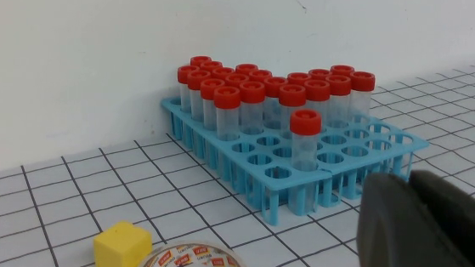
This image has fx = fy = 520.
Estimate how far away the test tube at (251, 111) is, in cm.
61.2
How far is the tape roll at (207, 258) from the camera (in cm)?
42.8
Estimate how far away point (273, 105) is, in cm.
60.7
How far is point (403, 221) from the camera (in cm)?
8.8
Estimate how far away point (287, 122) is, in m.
0.58
